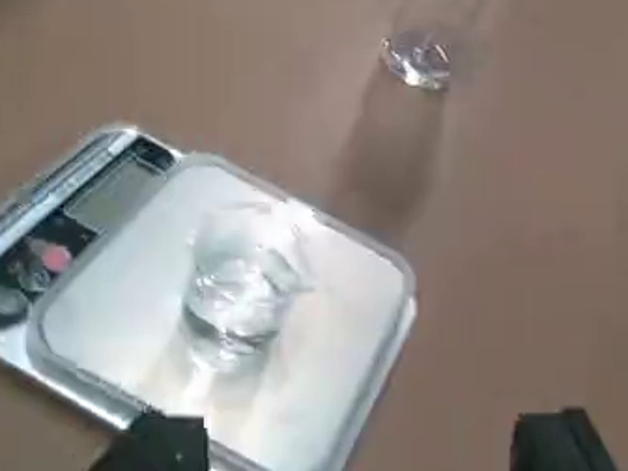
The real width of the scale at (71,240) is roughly 205 mm.
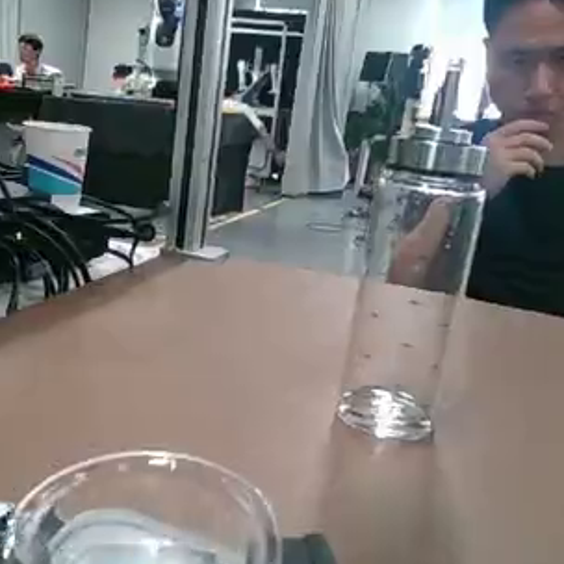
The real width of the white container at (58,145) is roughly 57 mm.
